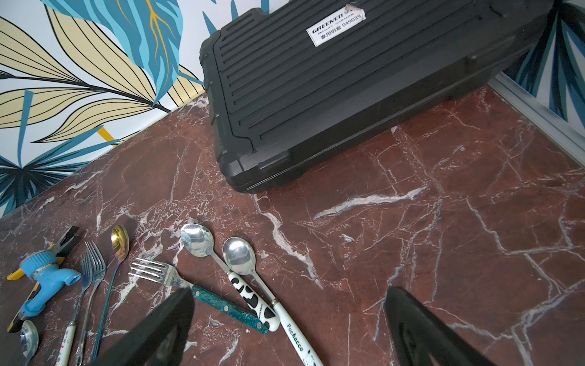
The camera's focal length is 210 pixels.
Measured only along the gripper's pointing direction, how far away from the fingertips is the closed black case at (348, 95)? Answer in millimetres. Just the number. Answer: 169
State the lateral offset of the cow-patterned teaspoon at (198, 239) with respect to the gripper tips. Answer in millimetres. Answer: left: 124
Is the white teaspoon at (238, 255) less than 400 millimetres from where the fingers end? Answer: Yep.
how far sideways is the green-handled fork at (152, 272) from the tool tip
Answer in millimetres. Answer: left: 205
Check the wrist cam and decide if the hand goes up or down to aim at the closed black case at (348, 95). Answer: up
sideways offset the thin gold-bowled teaspoon at (120, 244) vs gripper
Answer in millimetres. Answer: left: 273
Tell me which way, left or right, the TCP should go for the closed black case at (348, 95). Answer: right
How much more forward travel do the fingers need to be level with the cow-patterned teaspoon at (198, 239)? Answer in millimetres. Just the number. Answer: 153
